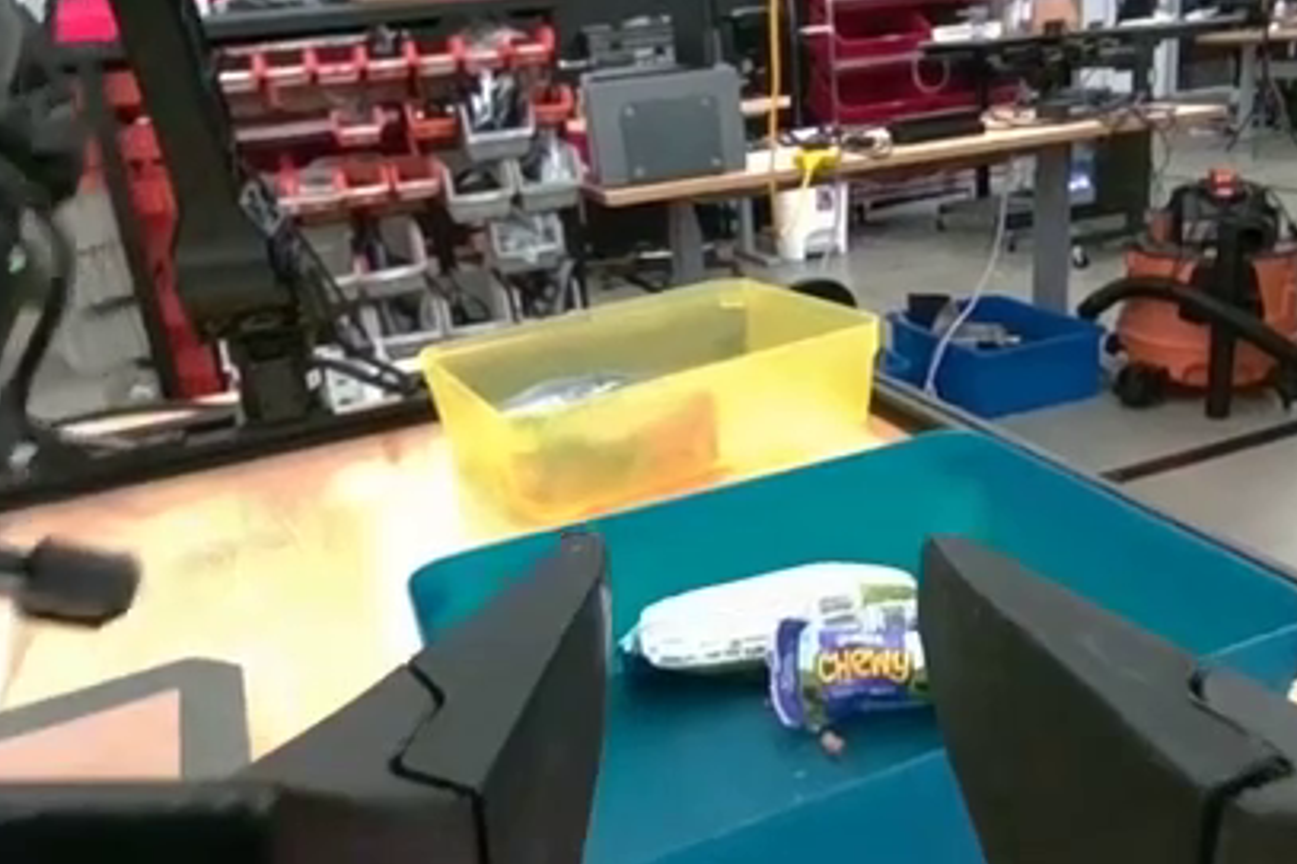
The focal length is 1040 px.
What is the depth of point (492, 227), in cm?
238.4
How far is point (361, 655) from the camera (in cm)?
45.9
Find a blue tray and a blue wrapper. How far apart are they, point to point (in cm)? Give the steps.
Blue tray: pixel (772, 856), depth ≈ 26.2 cm
Blue wrapper: pixel (842, 664), depth ≈ 38.1 cm
Offset across the image ≈ 4.2 cm
Depth offset = 38.1 - 26.2 = 11.9 cm
Straight-line distance = √(offset across the image² + depth offset²) = √(4.2² + 11.9²) = 12.6 cm
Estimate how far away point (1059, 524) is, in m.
0.410
